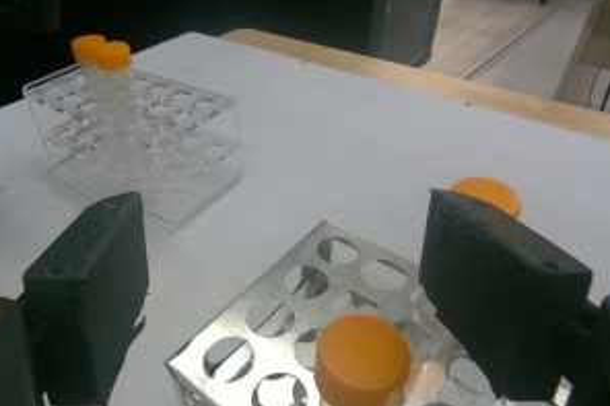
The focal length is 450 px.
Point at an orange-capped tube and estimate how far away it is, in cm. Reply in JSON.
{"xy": [363, 355], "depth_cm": 9.7}
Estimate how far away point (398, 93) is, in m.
0.469
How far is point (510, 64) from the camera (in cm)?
219.4
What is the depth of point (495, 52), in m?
2.318
